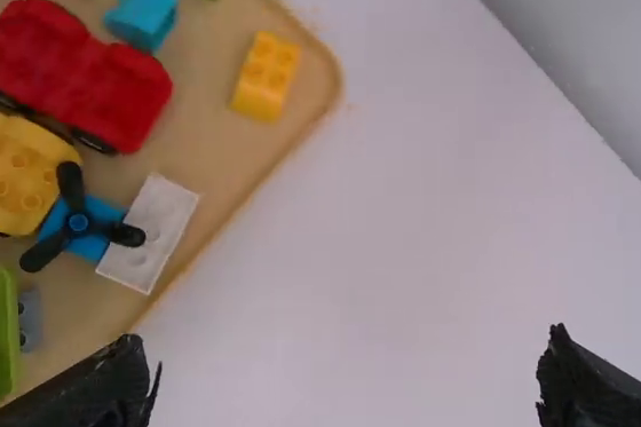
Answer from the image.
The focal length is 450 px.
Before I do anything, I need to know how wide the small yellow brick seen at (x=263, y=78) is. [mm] 33
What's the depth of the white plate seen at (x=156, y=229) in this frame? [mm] 261
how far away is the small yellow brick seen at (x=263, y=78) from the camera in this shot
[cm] 29.1
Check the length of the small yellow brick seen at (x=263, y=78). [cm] 5.7
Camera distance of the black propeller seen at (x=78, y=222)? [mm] 236
